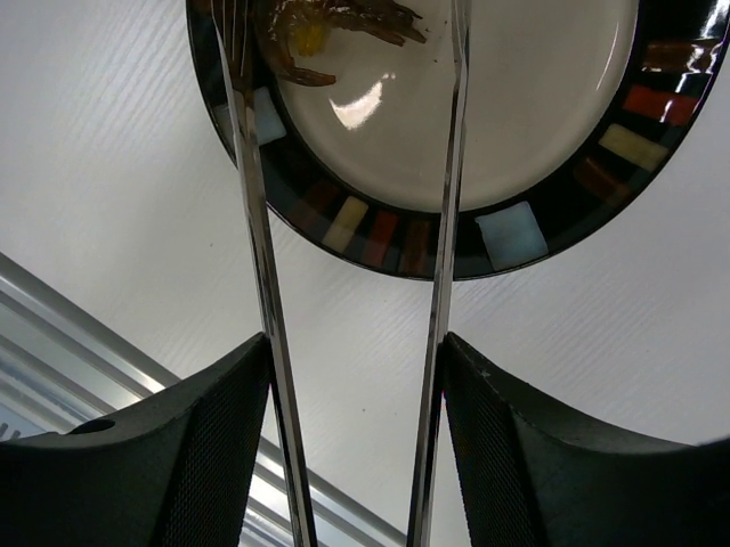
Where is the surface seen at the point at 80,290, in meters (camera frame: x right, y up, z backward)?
(-0.174, -0.008, -0.270)

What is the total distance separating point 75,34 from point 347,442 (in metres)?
0.28

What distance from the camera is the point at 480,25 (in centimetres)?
19.6

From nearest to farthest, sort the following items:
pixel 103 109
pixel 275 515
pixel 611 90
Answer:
pixel 611 90, pixel 103 109, pixel 275 515

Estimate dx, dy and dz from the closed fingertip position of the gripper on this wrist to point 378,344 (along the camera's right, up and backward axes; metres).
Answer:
(0.012, -0.020, -0.119)

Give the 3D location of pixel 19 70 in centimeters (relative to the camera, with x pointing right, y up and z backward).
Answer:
(-17.6, 10.6, -22.6)

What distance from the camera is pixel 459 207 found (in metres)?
0.22

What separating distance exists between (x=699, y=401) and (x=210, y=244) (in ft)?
1.00

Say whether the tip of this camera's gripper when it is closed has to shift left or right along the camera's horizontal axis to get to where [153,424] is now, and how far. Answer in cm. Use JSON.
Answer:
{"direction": "left", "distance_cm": 3.2}

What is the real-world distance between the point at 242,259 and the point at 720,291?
0.26 m

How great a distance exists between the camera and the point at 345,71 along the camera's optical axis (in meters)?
0.21

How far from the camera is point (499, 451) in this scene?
8.4 cm

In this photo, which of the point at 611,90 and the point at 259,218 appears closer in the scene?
the point at 611,90

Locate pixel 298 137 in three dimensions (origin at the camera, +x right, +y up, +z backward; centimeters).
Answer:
(-3.2, 6.7, -21.4)

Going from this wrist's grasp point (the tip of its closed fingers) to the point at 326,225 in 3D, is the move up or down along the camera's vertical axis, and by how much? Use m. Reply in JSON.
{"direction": "up", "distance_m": 0.046}

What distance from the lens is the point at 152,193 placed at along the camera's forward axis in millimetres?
244

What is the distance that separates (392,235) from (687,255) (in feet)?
0.52

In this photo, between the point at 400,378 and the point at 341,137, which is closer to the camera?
the point at 341,137

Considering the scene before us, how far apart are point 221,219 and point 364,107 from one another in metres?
0.10

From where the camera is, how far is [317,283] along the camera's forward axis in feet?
0.84

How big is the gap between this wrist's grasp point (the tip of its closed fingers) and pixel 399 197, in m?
0.10

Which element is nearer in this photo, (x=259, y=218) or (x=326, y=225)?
(x=326, y=225)

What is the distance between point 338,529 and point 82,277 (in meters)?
0.25

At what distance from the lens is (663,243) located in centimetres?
23.3

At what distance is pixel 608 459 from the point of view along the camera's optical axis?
48 mm

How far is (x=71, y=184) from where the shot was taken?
9.68 inches

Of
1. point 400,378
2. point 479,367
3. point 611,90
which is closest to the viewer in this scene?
point 479,367
